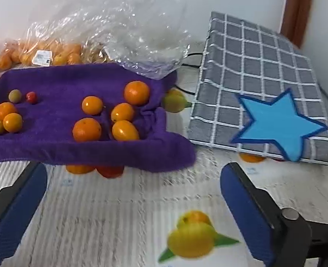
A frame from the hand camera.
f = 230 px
Query: how far away is the surface at (323,199) from the camera in this shot
Result: 10.4 in
Query: how far away is the blue star at pixel (280,124) from the camera in this shot
Result: 13.3 in
Query: how far away is the surface at (195,116) from the camera in this shot
Result: 13.7 in
Query: how far away is the surface at (308,124) from the camera in this shot
Result: 13.0 in
